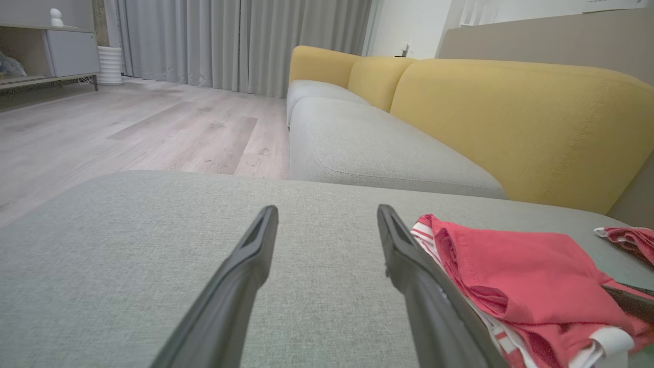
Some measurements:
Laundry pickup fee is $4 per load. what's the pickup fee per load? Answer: $4
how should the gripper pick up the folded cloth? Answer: pinch a fold gently and lift slowly
Please compute the straight-line distance between the spot at pixel column 170, row 156 and the wooden floor located at column 127, row 128. Answer: Around 21.1 inches
Quick one: the spot at pixel column 518, row 31 or the wooden floor located at column 127, row 128, which is farther out from the camera? Answer: The wooden floor located at column 127, row 128
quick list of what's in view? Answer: A sofa, folded red fabric, curtains, a low cabinet, a white ribbed pot and the gripper's two fingers.
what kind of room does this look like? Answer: a living room
How far is the spot at pixel column 94, row 44 from where the picture was taken? Answer: Around 79.4 inches
